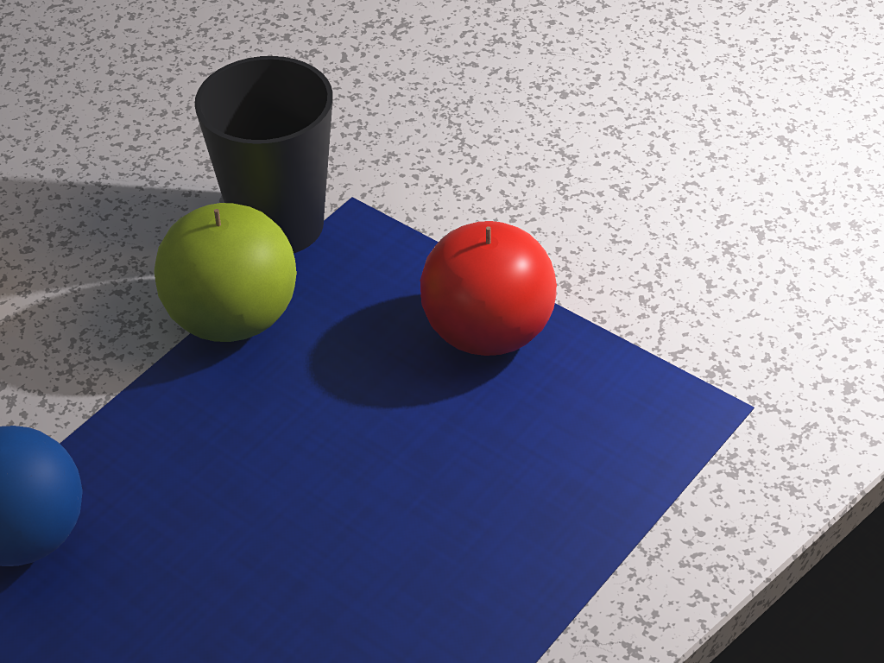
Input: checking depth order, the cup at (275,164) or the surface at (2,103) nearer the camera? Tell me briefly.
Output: Pretty sure it's the cup at (275,164).
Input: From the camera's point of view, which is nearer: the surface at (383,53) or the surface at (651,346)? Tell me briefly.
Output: The surface at (651,346) sits closer.
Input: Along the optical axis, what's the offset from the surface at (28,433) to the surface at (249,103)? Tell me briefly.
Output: Something like 0.157 meters.
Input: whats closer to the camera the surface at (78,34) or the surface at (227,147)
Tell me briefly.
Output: The surface at (227,147).
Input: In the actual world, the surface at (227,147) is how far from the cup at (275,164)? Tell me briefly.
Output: Best guess: 0.027 meters.
